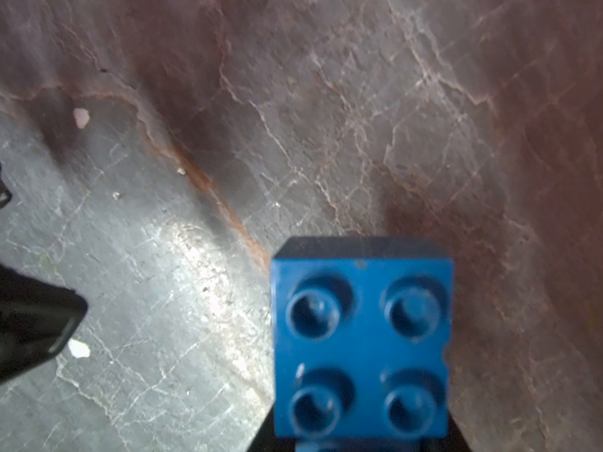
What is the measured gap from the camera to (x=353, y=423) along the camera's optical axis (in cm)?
6.2

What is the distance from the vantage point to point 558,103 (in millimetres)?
104

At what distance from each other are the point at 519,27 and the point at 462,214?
6.3 centimetres

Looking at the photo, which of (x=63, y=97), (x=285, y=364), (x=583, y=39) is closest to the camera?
(x=285, y=364)

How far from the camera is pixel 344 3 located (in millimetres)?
110

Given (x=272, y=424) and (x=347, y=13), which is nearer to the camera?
(x=272, y=424)

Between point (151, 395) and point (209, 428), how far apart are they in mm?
25

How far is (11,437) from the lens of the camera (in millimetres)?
148

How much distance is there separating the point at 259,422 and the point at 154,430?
0.133ft

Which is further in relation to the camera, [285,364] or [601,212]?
[601,212]

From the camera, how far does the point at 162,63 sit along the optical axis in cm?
12.1

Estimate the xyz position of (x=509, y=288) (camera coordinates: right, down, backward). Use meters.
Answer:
(0.078, 0.022, -0.115)

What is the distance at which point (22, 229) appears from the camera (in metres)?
0.136

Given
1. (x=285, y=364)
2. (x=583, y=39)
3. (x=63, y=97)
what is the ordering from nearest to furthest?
(x=285, y=364), (x=583, y=39), (x=63, y=97)

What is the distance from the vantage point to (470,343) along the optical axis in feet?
0.391

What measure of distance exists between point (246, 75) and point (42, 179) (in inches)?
3.16

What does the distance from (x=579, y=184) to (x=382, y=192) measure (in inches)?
2.82

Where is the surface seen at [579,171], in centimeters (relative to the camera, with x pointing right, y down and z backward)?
(10.0, -1.8, -10.6)

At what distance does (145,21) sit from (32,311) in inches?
3.67

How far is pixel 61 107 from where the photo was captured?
12.8cm

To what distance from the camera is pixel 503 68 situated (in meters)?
0.105

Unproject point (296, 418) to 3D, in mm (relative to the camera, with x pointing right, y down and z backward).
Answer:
(0, 32, -62)

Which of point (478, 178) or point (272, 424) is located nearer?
point (272, 424)
